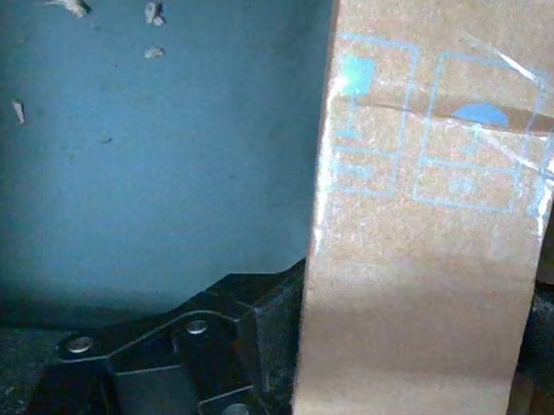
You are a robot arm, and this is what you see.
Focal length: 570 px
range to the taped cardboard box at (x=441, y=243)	12 cm
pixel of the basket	not in this picture
